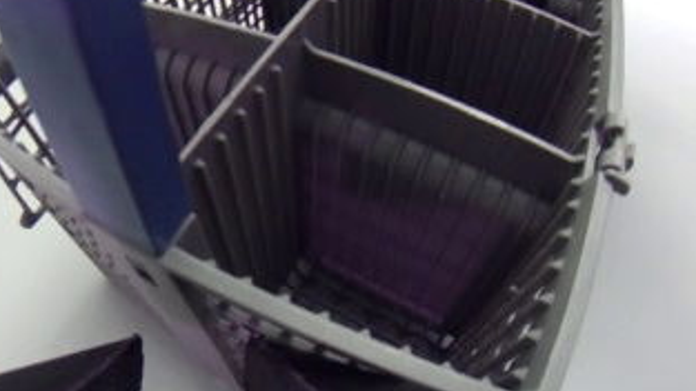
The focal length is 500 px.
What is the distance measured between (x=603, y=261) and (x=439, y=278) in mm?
105

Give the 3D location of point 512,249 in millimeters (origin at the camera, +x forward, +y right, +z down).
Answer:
(145, 50, 15)

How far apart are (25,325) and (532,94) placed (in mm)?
230

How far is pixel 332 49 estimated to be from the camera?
0.161 meters

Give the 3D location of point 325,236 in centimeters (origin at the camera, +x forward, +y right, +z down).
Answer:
(18.1, -0.8, 1.5)

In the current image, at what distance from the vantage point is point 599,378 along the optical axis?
0.188m

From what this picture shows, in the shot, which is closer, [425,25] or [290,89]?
[290,89]

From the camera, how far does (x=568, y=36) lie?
167mm

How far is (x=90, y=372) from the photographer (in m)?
0.067

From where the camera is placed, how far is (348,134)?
0.146 m

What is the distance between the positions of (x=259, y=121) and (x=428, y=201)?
0.176ft

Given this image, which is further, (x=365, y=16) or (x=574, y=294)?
(x=365, y=16)

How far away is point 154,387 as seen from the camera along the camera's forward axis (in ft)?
0.568

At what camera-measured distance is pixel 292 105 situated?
0.145 metres

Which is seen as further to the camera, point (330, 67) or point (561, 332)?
point (330, 67)

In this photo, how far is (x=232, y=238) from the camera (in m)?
0.136

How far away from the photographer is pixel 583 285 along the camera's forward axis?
93mm

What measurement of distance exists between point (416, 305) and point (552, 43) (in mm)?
109

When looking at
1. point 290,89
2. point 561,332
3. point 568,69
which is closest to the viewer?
point 561,332

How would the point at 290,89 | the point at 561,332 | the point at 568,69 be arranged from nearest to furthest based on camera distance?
the point at 561,332, the point at 290,89, the point at 568,69

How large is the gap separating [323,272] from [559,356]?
12.2cm

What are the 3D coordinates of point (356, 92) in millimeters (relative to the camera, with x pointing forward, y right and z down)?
(144, 3, -29)
